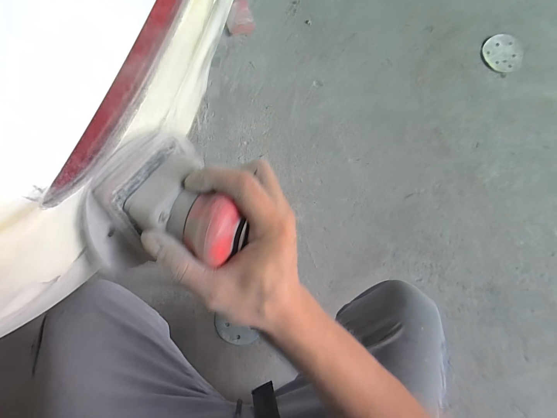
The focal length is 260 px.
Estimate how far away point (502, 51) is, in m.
0.752
